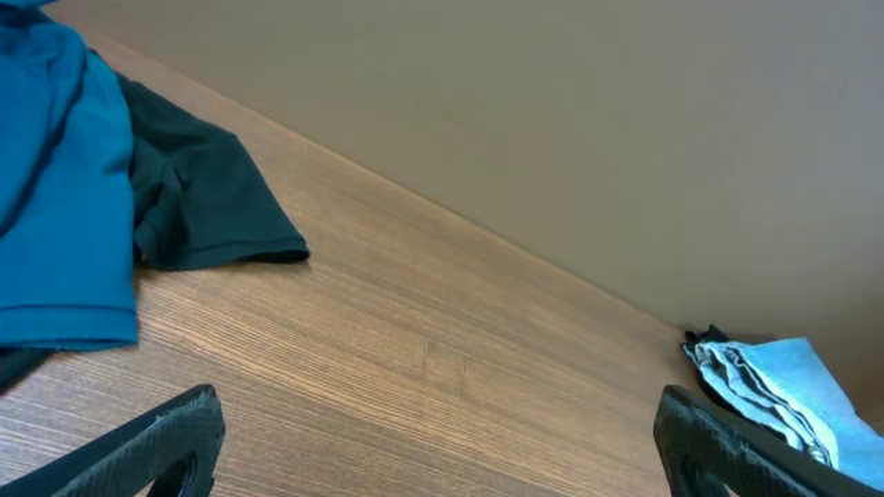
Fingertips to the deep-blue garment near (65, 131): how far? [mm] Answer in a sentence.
The gap from the gripper tips to the deep-blue garment near (65, 131) is around 389 millimeters.

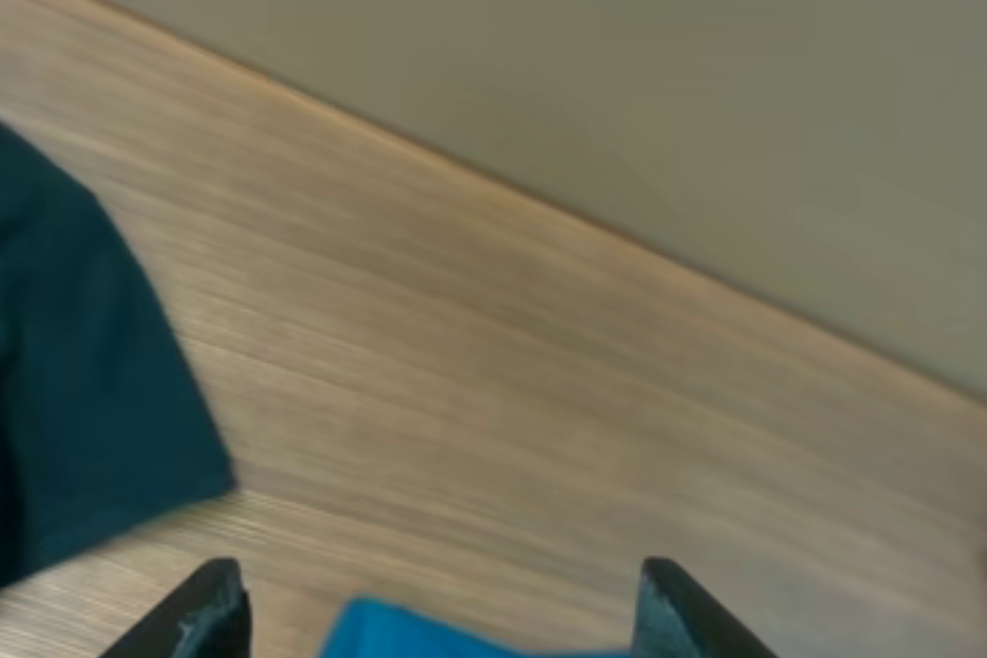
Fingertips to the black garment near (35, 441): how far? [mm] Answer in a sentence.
The gap from the gripper tips to the black garment near (35, 441) is around 378 millimeters.

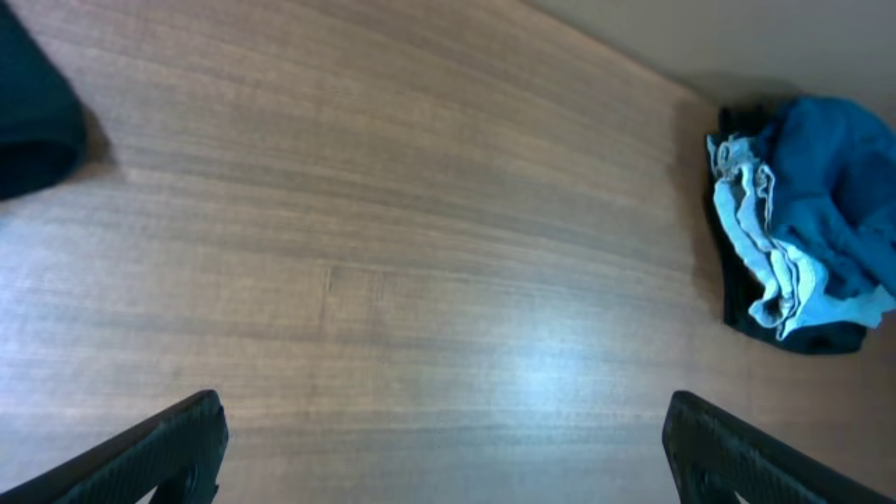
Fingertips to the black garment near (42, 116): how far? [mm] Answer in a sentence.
The gap from the gripper tips to the black garment near (42, 116) is around 252 millimeters.

